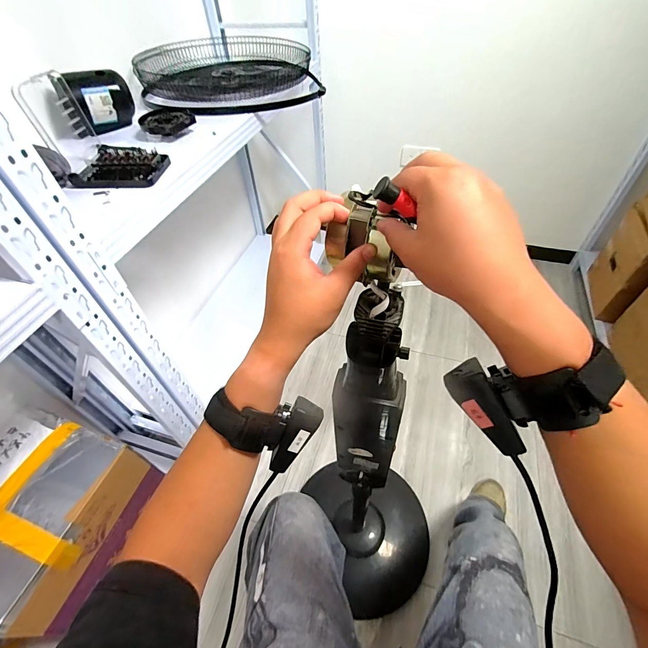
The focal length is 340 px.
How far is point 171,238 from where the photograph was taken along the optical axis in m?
1.28

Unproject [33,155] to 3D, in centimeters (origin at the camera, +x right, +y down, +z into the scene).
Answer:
(-37.6, -21.9, 44.1)

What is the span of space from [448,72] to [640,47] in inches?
26.37

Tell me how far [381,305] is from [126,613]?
32.1 cm

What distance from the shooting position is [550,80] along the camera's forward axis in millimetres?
1440

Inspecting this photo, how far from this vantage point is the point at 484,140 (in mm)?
1666

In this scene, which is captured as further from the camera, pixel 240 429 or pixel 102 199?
pixel 102 199

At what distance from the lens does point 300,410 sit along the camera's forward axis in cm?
32.0

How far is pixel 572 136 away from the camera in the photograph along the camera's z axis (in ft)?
4.94

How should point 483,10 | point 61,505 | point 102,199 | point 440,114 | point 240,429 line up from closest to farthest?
point 240,429 → point 102,199 → point 61,505 → point 483,10 → point 440,114

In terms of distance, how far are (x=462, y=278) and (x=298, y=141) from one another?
64.78 inches

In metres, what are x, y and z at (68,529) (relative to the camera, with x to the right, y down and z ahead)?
(-0.503, 0.405, 0.670)

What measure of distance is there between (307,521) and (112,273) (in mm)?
550

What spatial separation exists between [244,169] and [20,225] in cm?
124.6

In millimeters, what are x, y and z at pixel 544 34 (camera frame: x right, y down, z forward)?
(881, -1154, 1359)

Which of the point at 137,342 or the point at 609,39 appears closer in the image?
the point at 137,342

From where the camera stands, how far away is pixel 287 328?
0.928 ft

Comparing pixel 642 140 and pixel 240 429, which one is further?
pixel 642 140

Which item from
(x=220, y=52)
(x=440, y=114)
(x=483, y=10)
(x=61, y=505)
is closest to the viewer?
(x=61, y=505)

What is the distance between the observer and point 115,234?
56.7 cm

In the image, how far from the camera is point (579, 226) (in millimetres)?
1641

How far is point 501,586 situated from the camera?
1.724 ft

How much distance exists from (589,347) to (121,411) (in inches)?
51.78
